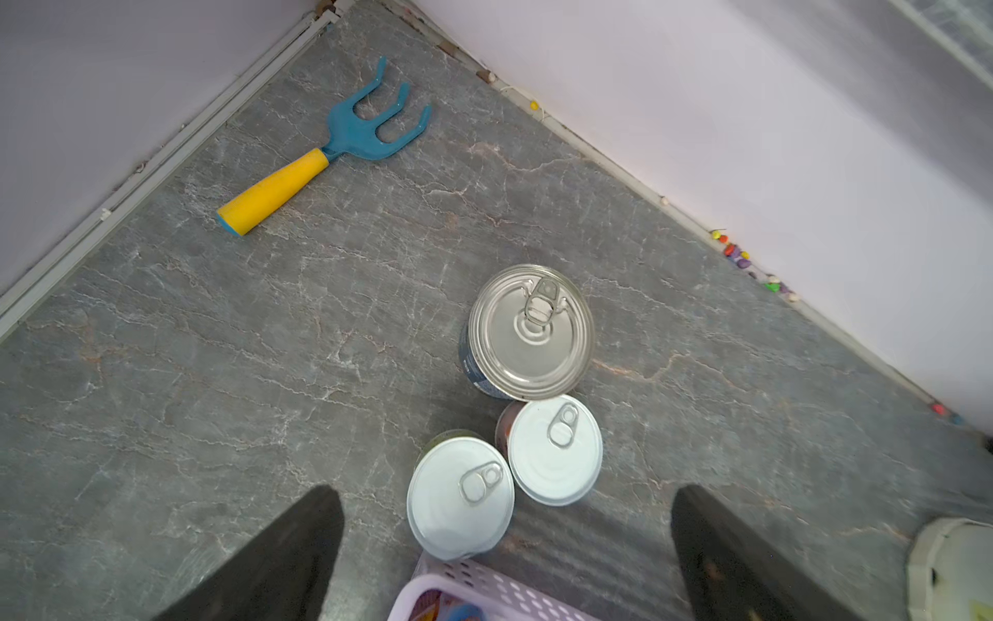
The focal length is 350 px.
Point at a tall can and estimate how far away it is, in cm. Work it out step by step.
Pixel: (525, 343)
Edge pixels: (503, 398), (557, 272)
Size in pixels = sqrt((557 - 503)**2 + (398 - 272)**2) = 137 px
Real size ~ 8.8 cm
Distance = focal length * real size / size in pixels = 350 * 8.8 / 137 = 22.5 cm
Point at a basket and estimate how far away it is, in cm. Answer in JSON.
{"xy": [508, 600], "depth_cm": 23.0}
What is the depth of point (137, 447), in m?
0.266
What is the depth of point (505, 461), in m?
0.267
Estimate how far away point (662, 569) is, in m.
0.321
